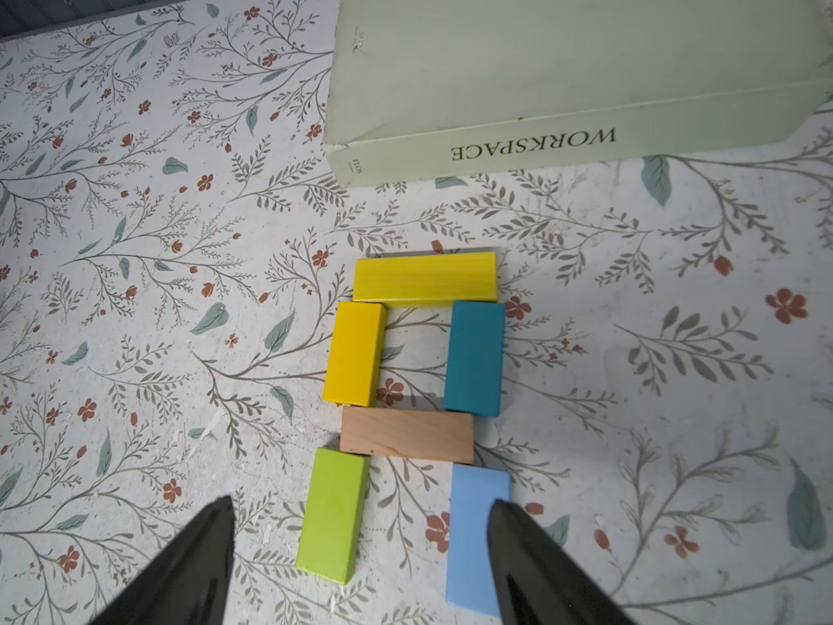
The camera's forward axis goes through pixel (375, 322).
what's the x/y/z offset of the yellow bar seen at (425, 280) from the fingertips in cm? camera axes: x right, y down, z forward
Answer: 3.8, -7.2, 13.3
